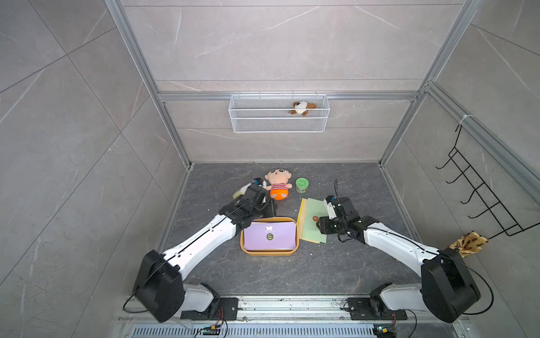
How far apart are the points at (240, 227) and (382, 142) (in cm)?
98.1
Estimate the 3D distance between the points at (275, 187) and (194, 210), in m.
0.421
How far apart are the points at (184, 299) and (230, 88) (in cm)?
81.7
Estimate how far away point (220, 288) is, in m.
0.801
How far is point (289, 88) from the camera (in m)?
0.924
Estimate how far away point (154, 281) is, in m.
0.445
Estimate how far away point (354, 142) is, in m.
1.157
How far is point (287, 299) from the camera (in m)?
0.780
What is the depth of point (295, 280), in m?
0.821
